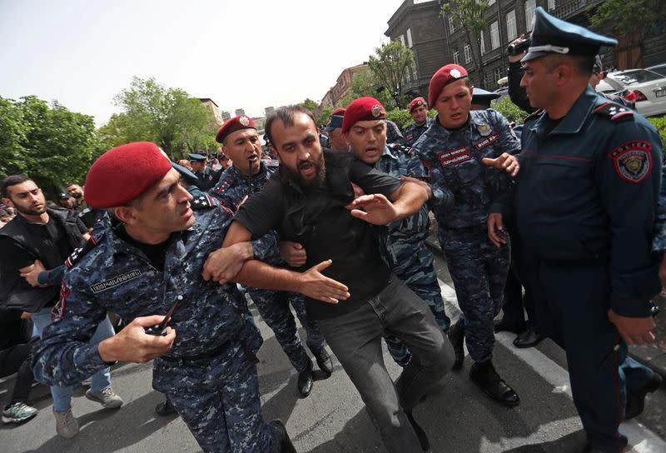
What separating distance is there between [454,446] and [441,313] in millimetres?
865

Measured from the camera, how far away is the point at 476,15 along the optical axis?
23.9 metres

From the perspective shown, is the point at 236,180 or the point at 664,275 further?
the point at 236,180

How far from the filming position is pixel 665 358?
232cm

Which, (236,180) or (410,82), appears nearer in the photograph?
(236,180)

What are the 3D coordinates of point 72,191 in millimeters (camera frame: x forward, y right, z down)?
(6250, -4818, -638)

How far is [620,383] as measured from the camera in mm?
1745

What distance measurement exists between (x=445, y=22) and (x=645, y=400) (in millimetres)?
44611

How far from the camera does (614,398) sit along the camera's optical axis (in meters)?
1.74

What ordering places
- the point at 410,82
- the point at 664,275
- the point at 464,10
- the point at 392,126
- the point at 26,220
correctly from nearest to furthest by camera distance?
the point at 664,275
the point at 26,220
the point at 392,126
the point at 464,10
the point at 410,82

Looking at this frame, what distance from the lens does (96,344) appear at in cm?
150

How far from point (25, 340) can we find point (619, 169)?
237 inches

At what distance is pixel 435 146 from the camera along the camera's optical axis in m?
2.54

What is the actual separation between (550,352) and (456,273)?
1.13m

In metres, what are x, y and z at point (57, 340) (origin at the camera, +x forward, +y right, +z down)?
(1.59, -1.29, 0.53)

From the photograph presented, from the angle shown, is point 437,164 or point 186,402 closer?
point 186,402

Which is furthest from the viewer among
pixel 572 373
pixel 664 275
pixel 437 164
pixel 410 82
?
pixel 410 82

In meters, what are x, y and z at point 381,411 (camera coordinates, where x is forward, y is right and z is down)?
(1.79, 0.26, 0.98)

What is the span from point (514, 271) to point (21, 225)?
4265mm

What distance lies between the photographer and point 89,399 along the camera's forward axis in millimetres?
3557

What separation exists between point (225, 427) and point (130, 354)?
3.06 ft

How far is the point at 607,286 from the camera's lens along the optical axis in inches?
65.4

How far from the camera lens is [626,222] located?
146 centimetres
